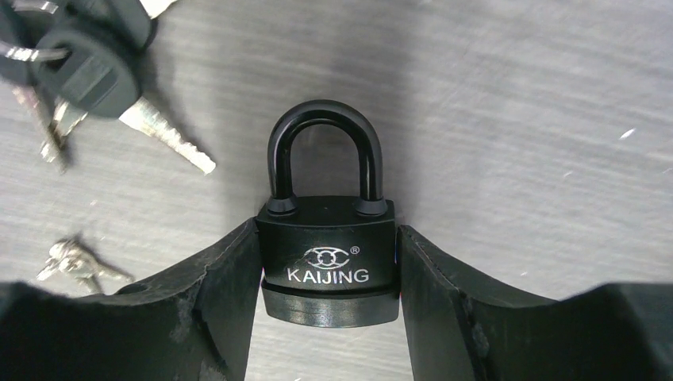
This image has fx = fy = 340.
(1) Give me the range from the camera to pixel (164, 32).
(A) 12 centimeters
(B) 19 centimeters
Solution: A
(2) Quick one: depth of pixel (50, 44)?
(A) 10 centimeters
(B) 18 centimeters
(C) 33 centimeters
(D) 59 centimeters
Solution: A
(3) Q: distance between pixel (158, 24) and pixel (491, 151)?
(A) 6 centimeters
(B) 13 centimeters
(C) 9 centimeters
(D) 4 centimeters
Solution: B
(4) How distant is pixel (206, 20) from pixel (614, 59)?
(A) 9 centimeters
(B) 14 centimeters
Solution: B
(5) How far from the camera would you say pixel (491, 151) is?
(A) 13 centimeters
(B) 25 centimeters
Solution: A
